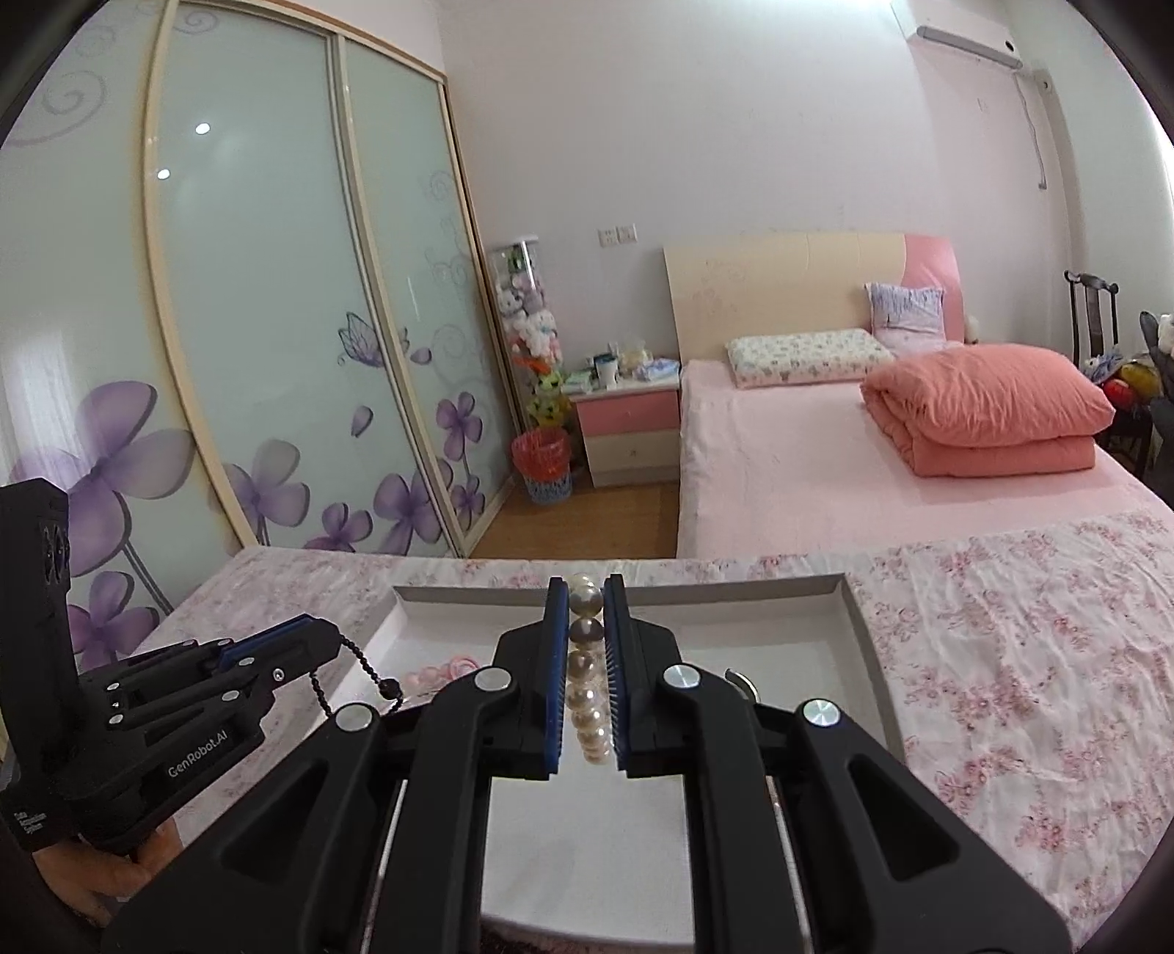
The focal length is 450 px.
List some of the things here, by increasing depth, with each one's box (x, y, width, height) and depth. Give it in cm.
1. white tray: [331, 576, 572, 370], 15.5 cm
2. pink bed: [677, 360, 492, 198], 102.8 cm
3. sliding door wardrobe: [142, 3, 373, 553], 118.3 cm
4. floral pillow: [726, 329, 168, 59], 145.9 cm
5. floral pillow: [866, 283, 86, 74], 154.0 cm
6. pink white nightstand: [571, 376, 109, 111], 192.7 cm
7. red trash bin: [511, 427, 61, 78], 194.8 cm

